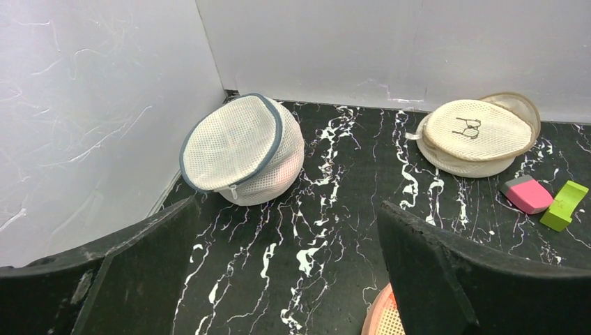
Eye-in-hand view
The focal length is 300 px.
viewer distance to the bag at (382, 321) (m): 0.321
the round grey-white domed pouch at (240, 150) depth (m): 0.426
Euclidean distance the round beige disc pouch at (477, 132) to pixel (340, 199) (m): 0.247
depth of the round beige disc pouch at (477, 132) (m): 0.481
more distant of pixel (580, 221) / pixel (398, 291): pixel (580, 221)
